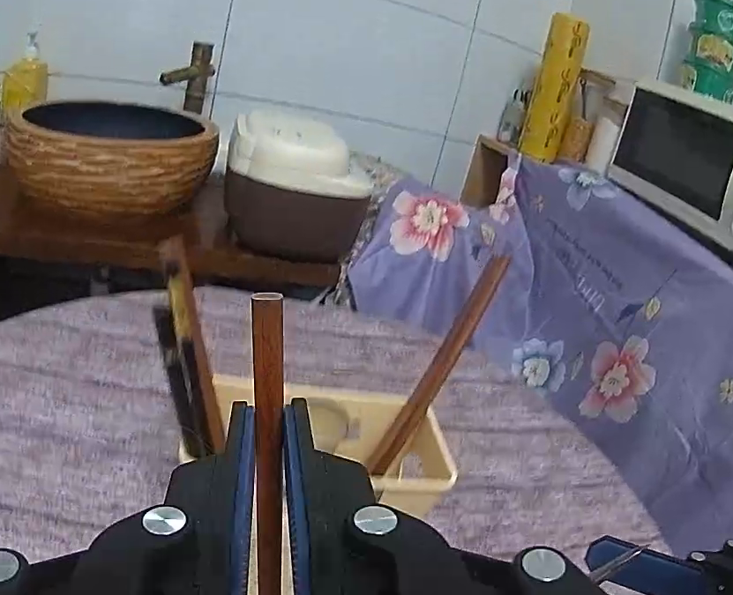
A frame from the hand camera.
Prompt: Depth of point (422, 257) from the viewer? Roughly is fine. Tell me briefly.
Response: That's 0.90 meters.

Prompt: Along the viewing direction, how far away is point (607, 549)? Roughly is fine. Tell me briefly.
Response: It's 0.19 meters away.

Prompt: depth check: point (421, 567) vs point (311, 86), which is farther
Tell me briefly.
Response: The farther one is point (311, 86).

